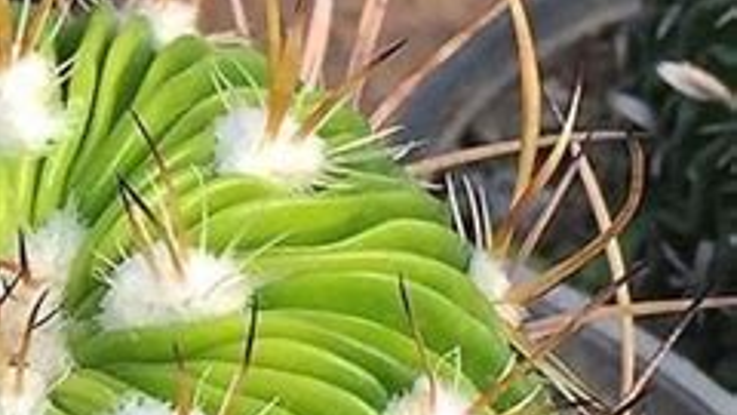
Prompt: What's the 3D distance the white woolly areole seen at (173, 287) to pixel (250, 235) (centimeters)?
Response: 1.1 centimeters

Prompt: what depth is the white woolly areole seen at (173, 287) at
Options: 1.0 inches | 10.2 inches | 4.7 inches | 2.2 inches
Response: 10.2 inches

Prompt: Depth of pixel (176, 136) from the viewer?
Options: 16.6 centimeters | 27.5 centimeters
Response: 27.5 centimeters

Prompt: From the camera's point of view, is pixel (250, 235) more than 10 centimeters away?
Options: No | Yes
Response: Yes

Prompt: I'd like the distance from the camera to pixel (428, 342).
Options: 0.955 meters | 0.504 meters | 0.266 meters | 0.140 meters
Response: 0.266 meters

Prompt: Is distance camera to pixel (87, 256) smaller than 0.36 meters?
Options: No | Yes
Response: Yes

